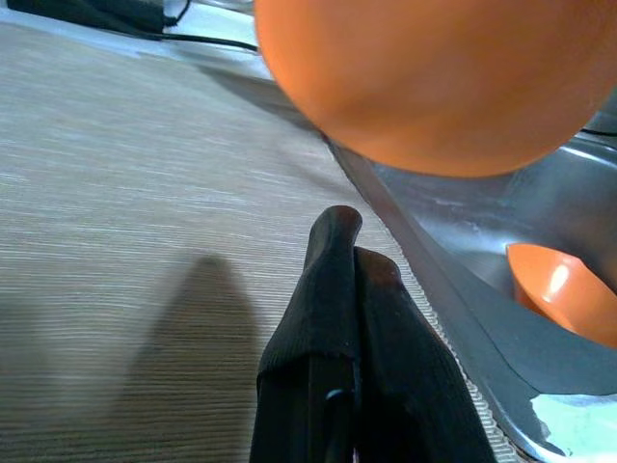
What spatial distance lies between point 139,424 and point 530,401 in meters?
0.115

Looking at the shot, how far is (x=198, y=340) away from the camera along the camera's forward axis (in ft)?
0.368

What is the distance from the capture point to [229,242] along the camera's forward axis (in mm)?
154

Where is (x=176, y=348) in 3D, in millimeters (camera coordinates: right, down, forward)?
(-37, 33, 108)

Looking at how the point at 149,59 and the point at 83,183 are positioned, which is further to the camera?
the point at 149,59

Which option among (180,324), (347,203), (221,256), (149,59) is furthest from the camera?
(149,59)

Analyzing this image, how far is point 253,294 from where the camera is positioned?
0.134 meters

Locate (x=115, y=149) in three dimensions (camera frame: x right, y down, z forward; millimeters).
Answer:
(-95, -40, 189)

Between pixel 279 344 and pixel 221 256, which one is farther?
pixel 221 256

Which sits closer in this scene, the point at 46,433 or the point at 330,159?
the point at 46,433

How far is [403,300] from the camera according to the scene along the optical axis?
0.230ft

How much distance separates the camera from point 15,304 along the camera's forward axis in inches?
4.19

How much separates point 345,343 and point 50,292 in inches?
3.75

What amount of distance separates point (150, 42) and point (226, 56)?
0.073 metres

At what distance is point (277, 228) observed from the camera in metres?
0.171

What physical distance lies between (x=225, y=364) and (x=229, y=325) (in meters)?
0.014

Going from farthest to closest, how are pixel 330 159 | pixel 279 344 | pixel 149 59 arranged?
pixel 149 59 → pixel 330 159 → pixel 279 344

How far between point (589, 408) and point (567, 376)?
0.51 inches

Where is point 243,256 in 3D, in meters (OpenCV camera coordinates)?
(-0.025, 0.010, 0.149)

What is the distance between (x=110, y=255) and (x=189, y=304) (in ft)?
0.112

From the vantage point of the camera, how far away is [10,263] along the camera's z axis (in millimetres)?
117

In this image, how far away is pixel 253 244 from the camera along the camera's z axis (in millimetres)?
156

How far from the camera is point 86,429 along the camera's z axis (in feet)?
0.283
